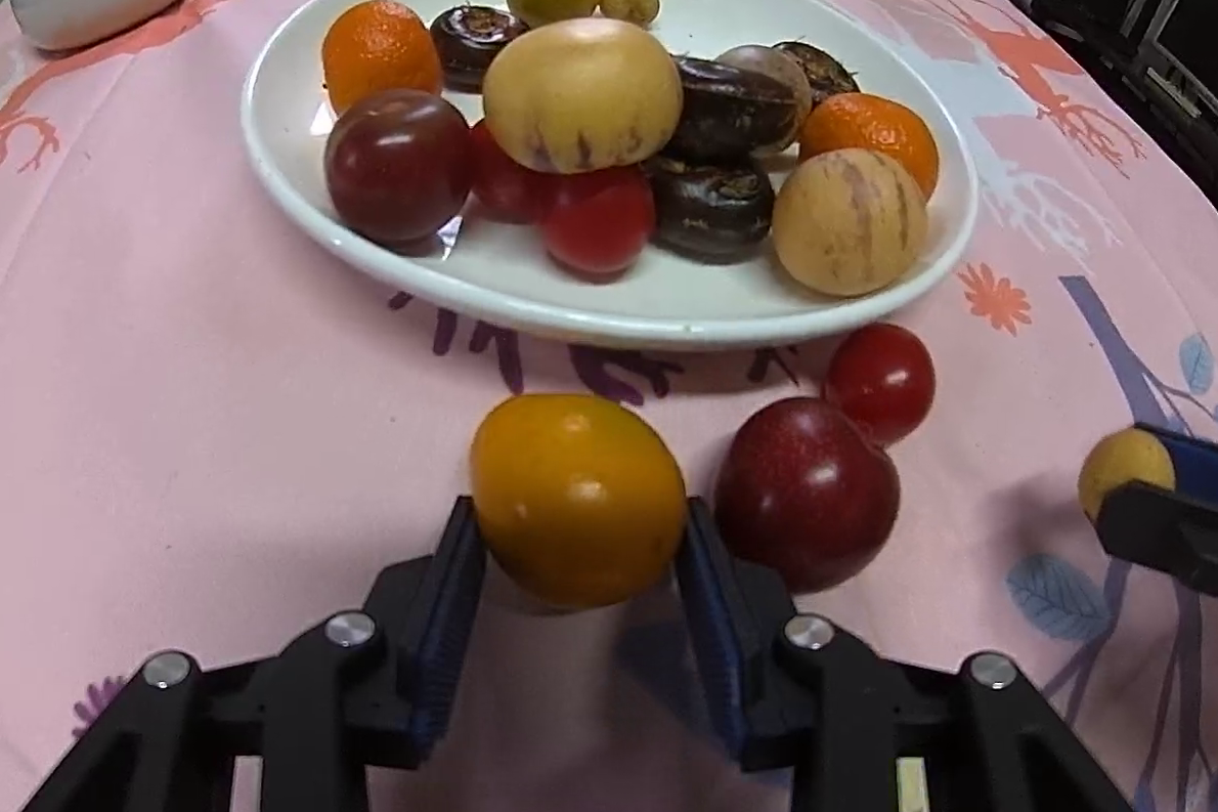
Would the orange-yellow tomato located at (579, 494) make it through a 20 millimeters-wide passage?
no

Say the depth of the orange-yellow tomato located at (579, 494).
about 97 millimeters

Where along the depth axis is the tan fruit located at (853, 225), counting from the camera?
about 136 millimeters

